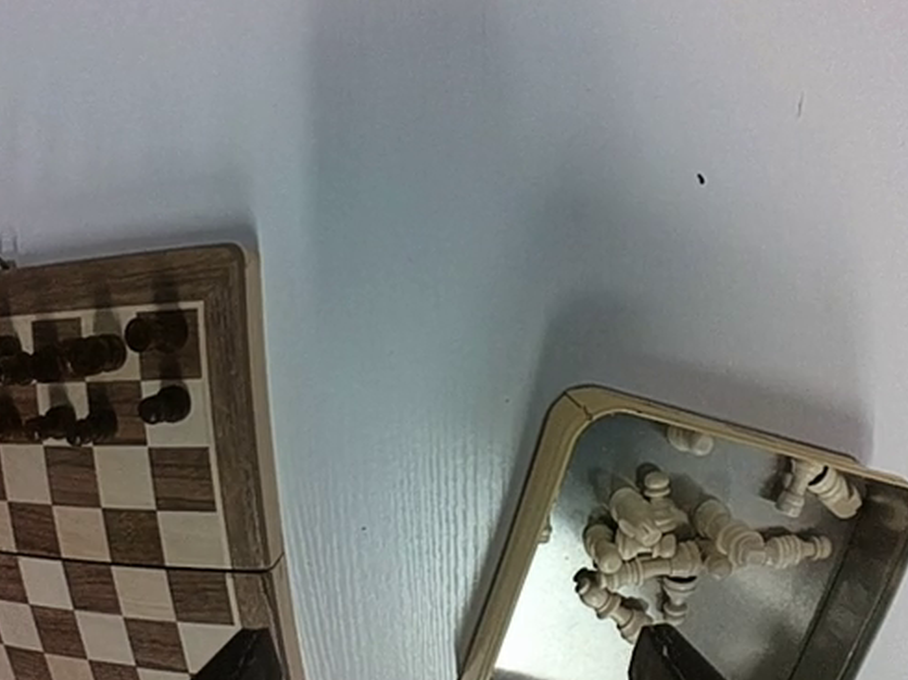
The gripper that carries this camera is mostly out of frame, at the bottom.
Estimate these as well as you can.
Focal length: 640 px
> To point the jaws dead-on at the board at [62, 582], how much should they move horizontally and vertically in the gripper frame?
The sideways and vertical offset from the gripper's axis to the board at [62, 582] is 19.9 centimeters to the left and 14.0 centimeters down.
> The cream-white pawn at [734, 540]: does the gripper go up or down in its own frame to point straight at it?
In the gripper's own frame, the vertical direction toward the cream-white pawn at [734, 540] is down.
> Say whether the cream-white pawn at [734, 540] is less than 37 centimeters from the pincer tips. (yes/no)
yes
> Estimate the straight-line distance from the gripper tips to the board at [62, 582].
The distance separating the board at [62, 582] from the fingertips is 27.2 centimeters.
